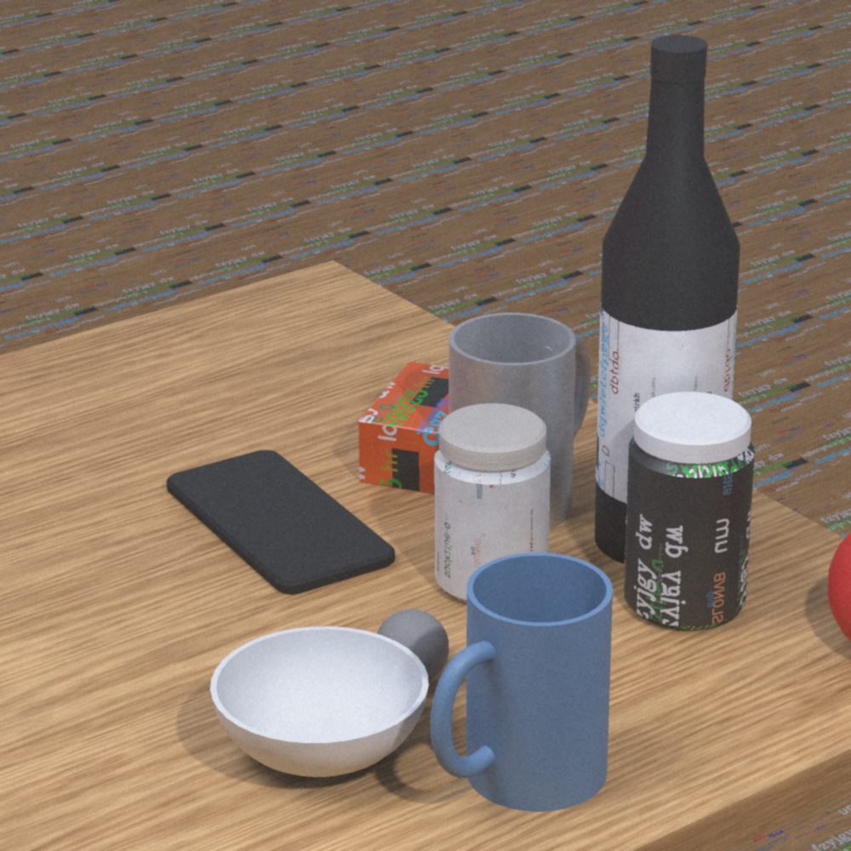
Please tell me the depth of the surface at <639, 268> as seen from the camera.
approx. 4.6 ft
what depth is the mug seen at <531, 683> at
approx. 4.0 ft
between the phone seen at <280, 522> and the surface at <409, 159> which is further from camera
the surface at <409, 159>
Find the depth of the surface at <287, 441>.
approx. 5.3 ft
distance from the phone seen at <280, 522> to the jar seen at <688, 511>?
approx. 0.9 ft
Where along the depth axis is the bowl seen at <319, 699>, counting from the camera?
approx. 4.4 ft
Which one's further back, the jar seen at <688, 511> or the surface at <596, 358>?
the surface at <596, 358>
